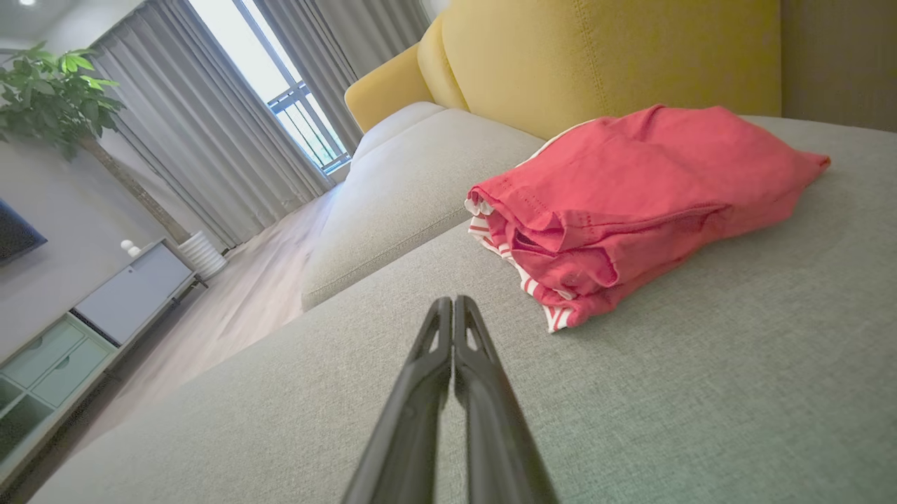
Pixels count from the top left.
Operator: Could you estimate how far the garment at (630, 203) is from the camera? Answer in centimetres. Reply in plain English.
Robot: Roughly 19.3 centimeters from the viewpoint.
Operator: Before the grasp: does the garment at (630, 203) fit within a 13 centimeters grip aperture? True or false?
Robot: False
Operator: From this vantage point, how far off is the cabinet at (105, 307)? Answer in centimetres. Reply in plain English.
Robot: Maybe 193.6 centimeters.
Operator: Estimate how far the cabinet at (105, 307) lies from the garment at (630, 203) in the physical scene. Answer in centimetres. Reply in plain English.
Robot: The distance is about 273.6 centimeters.
